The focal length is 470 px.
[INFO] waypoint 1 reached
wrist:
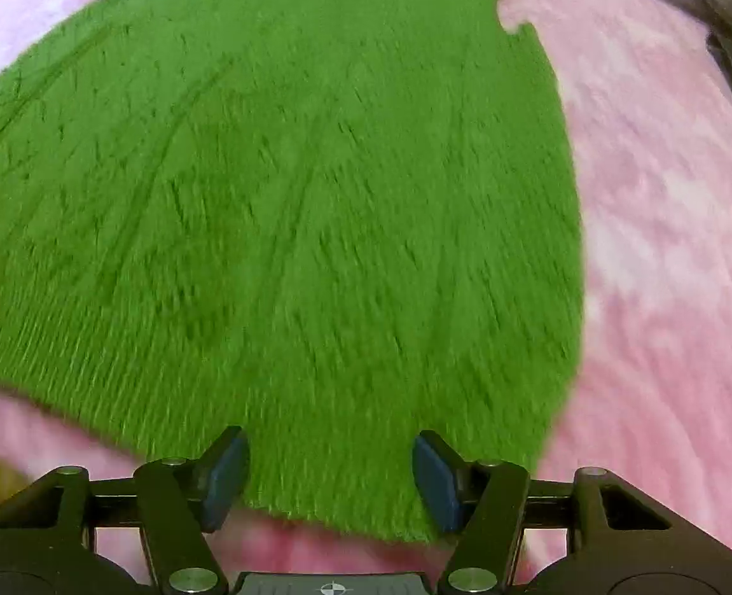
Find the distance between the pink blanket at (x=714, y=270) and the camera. 23.8 centimetres
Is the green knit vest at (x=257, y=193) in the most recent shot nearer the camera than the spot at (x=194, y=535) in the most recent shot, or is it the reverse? The spot at (x=194, y=535) in the most recent shot
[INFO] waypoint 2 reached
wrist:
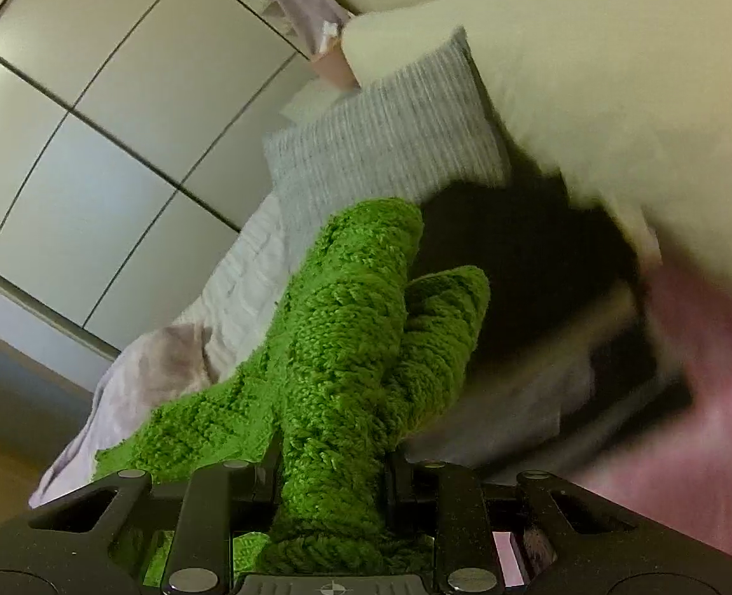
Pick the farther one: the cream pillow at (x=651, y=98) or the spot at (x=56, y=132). The spot at (x=56, y=132)
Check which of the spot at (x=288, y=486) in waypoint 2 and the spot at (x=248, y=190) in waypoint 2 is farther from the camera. The spot at (x=248, y=190) in waypoint 2
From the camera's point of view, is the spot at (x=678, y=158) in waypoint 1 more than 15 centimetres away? Yes
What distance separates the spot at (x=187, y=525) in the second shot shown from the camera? 6.5 centimetres
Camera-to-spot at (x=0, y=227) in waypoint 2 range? 174.2 centimetres
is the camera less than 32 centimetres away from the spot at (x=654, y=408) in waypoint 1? Yes
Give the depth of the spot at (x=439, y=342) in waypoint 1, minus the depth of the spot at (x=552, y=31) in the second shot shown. -26.8 centimetres
